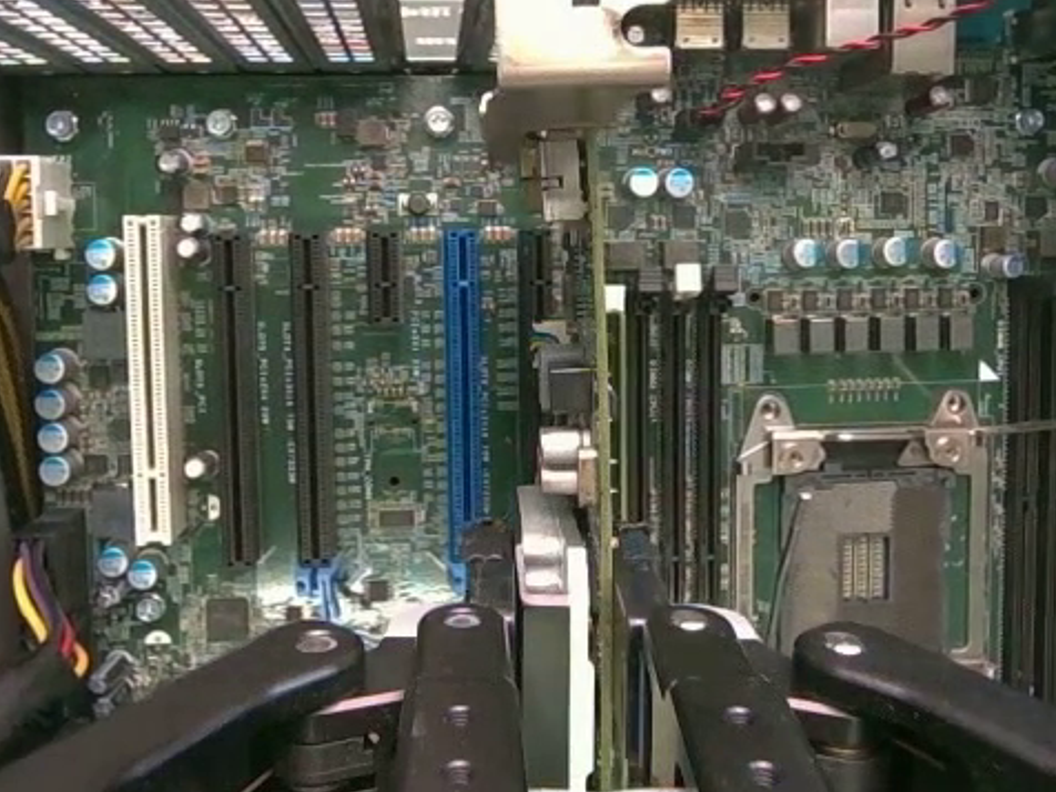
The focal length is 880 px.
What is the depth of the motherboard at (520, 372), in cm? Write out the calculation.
True span ≈ 27.0 cm
Opposite edges: (44, 390), (1008, 355)
Apparent span = √((1008 − 44)² + (390 − 355)²) = 965 px
Distance = focal length × true span ÷ apparent span = 880 × 27.0 ÷ 965 = 24.6 cm
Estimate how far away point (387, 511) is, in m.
0.243
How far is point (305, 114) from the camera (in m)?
0.236
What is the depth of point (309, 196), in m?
0.237
